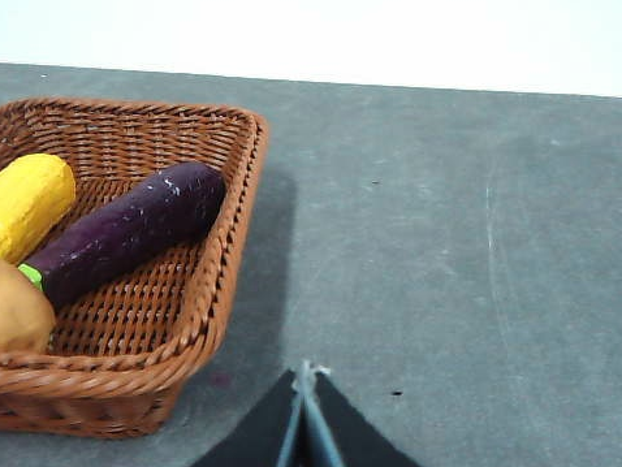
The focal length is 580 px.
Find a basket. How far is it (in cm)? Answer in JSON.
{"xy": [130, 342], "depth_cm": 29.9}
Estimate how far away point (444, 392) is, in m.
0.297
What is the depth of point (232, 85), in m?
0.695
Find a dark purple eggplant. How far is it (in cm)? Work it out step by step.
Pixel: (171, 208)
Edge pixels: (111, 202), (141, 262)
Apparent size = √((141 − 111)² + (262 − 202)²) = 67 px
Physical size ≈ 3.8 cm
Distance = focal length × physical size / apparent size = 580 × 3.8 / 67 = 32.9 cm
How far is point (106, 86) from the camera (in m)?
0.664
